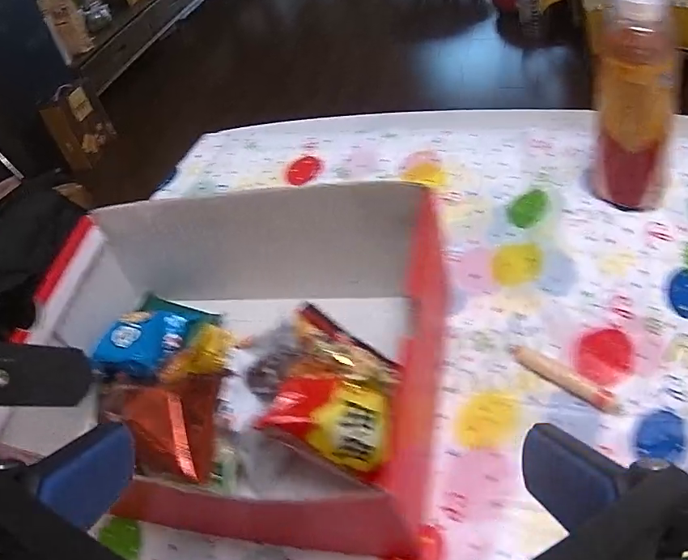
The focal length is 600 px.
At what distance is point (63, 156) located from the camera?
2.222 meters

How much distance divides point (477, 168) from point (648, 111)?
181mm

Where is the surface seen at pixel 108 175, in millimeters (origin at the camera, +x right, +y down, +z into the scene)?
(-904, -404, 2175)

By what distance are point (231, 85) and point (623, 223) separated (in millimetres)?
2238

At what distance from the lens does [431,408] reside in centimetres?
36.2

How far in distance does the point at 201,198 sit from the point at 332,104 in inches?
70.94

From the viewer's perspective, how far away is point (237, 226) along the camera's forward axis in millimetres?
439

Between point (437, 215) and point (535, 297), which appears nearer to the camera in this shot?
point (437, 215)

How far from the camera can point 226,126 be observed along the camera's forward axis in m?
2.197

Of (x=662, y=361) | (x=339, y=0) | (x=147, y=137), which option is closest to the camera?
(x=662, y=361)

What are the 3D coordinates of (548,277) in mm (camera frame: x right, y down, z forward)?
(154, -2, 438)

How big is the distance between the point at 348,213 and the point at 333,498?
211 mm

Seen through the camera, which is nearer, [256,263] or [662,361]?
[662,361]

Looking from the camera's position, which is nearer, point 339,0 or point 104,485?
point 104,485

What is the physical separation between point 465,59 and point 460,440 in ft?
6.794

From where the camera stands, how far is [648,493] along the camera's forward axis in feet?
0.253

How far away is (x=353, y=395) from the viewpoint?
331 millimetres

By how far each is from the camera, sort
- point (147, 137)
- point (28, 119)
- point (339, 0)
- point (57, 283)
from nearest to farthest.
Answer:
1. point (57, 283)
2. point (28, 119)
3. point (147, 137)
4. point (339, 0)

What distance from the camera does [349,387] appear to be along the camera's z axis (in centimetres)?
33.3

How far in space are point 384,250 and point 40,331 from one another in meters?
0.254

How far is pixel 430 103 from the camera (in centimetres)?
199.3

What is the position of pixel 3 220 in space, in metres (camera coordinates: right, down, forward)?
(-0.417, -0.075, 0.655)

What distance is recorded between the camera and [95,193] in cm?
209.4
